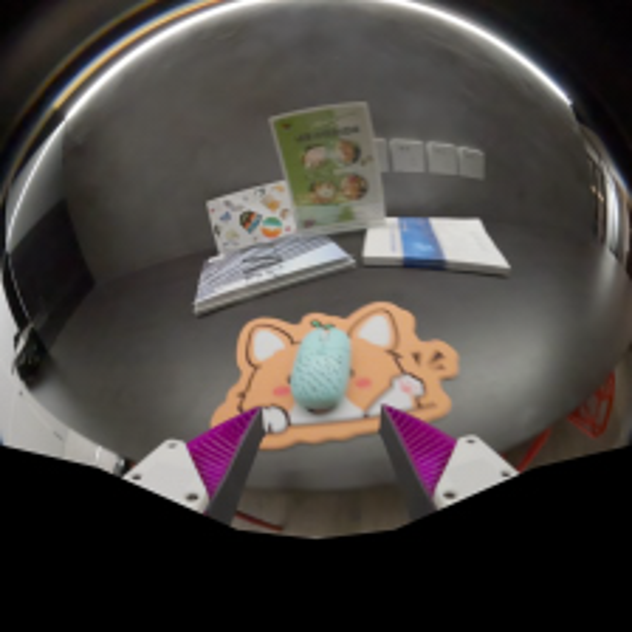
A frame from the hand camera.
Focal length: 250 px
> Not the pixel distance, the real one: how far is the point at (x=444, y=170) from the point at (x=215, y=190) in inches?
About 24.4 inches
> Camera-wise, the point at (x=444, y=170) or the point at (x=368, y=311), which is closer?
The point at (x=368, y=311)
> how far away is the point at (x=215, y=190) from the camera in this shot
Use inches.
About 22.1 inches
